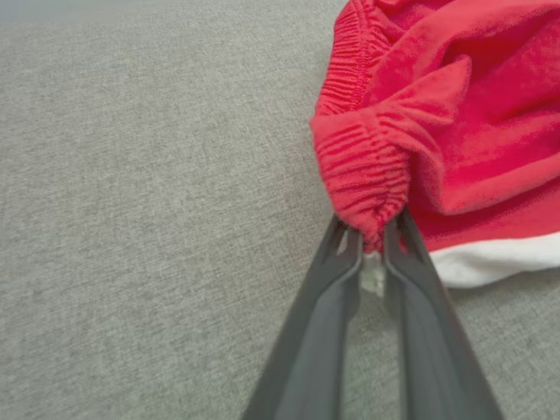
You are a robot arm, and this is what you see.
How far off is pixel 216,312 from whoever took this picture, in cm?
13.0 cm.
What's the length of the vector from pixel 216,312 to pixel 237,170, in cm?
6.0 cm.
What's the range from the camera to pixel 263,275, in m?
0.135 m.
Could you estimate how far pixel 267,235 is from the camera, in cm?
14.4 cm.
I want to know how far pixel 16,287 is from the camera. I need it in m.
0.144 m.
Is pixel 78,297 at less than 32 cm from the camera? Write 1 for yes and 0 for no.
1
